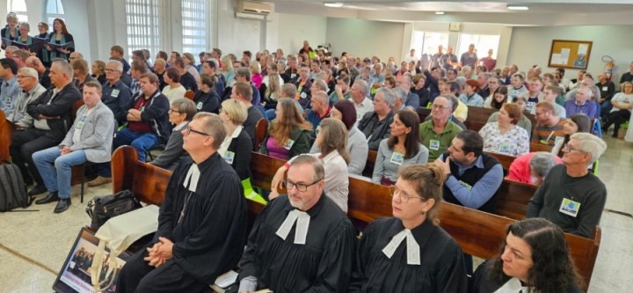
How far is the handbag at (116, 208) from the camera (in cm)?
301.4
